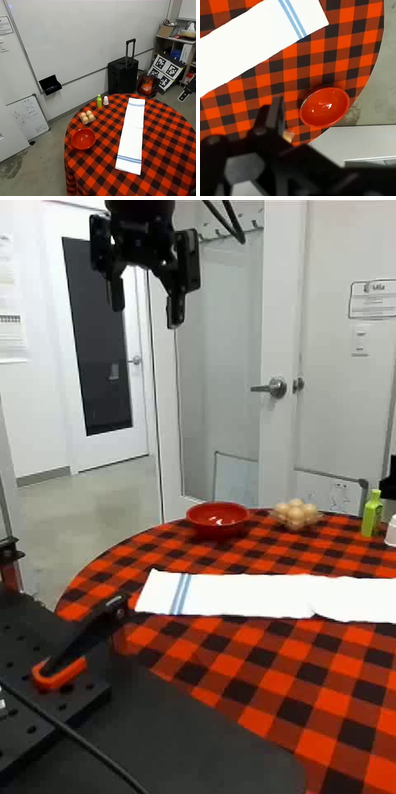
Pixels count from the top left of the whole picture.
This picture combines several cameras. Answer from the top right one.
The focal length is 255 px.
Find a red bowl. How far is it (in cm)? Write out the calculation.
Pixel: (325, 108)
Opposite edges: (303, 122), (346, 92)
Size in the image = √((346 - 303)² + (122 - 92)²) = 52 px
True size ≈ 16.5 cm
Depth = focal length × true size / size in the image = 255 × 16.5 / 52 = 80.9 cm
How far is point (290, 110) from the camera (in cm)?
83.3
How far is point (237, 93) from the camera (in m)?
0.737
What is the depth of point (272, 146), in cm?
10.5
